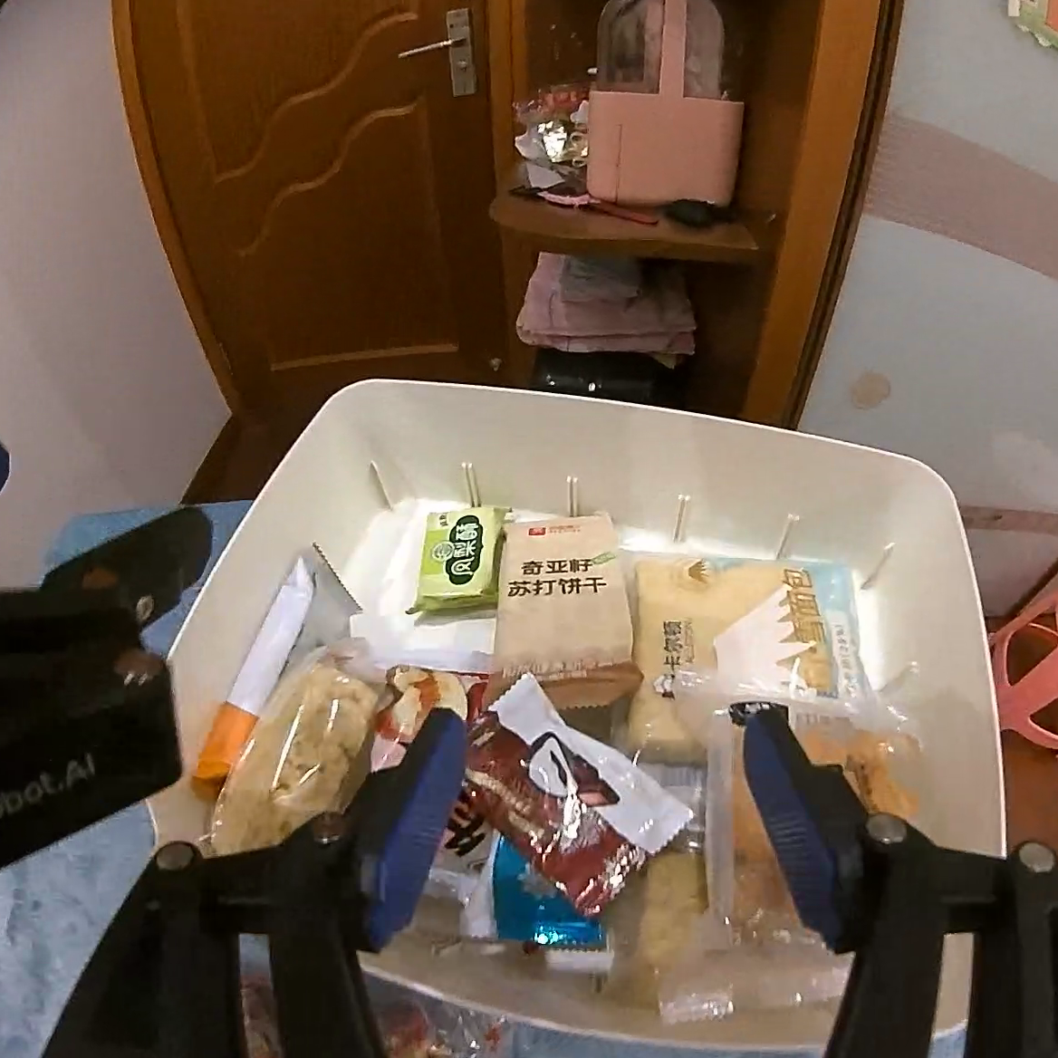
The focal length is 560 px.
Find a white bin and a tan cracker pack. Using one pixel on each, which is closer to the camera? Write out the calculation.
White bin: pixel (957, 602), depth: about 20.0 cm
Tan cracker pack: pixel (564, 602), depth: about 24.6 cm
Comparison: 20.0 < 24.6
Closer: white bin
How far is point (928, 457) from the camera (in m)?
0.673
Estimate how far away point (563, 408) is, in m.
0.253
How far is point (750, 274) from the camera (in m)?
0.528
